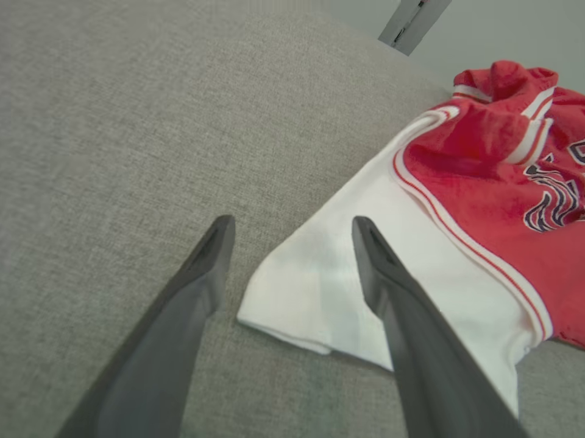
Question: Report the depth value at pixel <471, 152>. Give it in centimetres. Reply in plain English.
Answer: From the lens, pixel <471, 152> is about 17.0 cm away.

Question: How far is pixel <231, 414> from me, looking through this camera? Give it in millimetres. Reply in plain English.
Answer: In camera coordinates, pixel <231, 414> has a depth of 95 mm.

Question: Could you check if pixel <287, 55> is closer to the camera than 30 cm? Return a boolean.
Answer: true

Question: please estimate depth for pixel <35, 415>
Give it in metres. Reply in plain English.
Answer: In camera coordinates, pixel <35, 415> has a depth of 0.077 m.

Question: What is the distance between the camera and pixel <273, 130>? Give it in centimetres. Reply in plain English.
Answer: Measured from the camera, pixel <273, 130> is 15.7 cm away.

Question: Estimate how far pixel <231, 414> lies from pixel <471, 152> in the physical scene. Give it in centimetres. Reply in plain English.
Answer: A string stretched from pixel <471, 152> to pixel <231, 414> would measure 17.6 cm.

